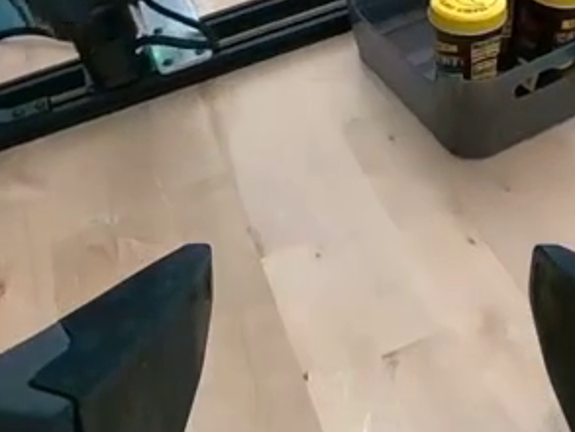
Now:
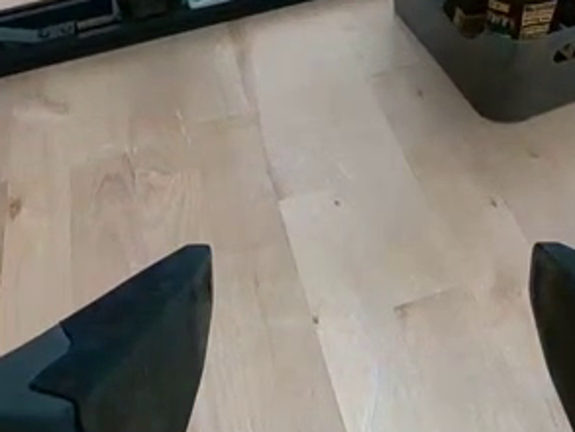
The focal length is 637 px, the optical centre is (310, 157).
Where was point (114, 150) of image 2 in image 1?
[95, 221]
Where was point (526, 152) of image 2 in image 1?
[500, 186]
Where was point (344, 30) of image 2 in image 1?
[313, 82]
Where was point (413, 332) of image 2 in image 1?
[403, 380]
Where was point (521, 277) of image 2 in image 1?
[505, 314]
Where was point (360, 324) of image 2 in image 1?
[350, 377]
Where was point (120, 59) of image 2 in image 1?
[96, 130]
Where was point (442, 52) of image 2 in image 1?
[409, 95]
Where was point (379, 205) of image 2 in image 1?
[360, 253]
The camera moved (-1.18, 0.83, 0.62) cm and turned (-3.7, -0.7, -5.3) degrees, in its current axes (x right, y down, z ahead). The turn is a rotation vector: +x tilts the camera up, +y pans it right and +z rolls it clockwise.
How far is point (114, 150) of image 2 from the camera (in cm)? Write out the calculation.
Match in image 1: (95, 221)
Lens distortion: small
With the camera's turn undone = (95, 221) rotated by (3.7, 0.7, 5.3) degrees = (101, 160)
Shift in x = 101 - 114 = -13 px
Pixels from centre = 101 - 310 = -209 px
Depth = (focal length × move right - pixels from centre × move ahead) / shift = (637 × (-1.18) - (-209) × 0.62) / (-13) = (-751.66 - (-129.58)) / (-13) = -622.08 / (-13) = 47.9 cm
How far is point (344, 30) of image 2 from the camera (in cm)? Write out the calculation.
Match in image 1: (313, 82)
Lens distortion: small
With the camera's turn undone = (313, 82) rotated by (3.7, 0.7, 5.3) degrees = (330, 41)
Shift in x = 330 - 344 = -14 px
Pixels from centre = 330 - 310 = 20 px
Depth = (focal length × move right - pixels from centre × move ahead) / shift = (637 × (-1.18) - 20 × 0.62) / (-14) = (-751.66 - 12.4) / (-14) = -764.06 / (-14) = 54.6 cm
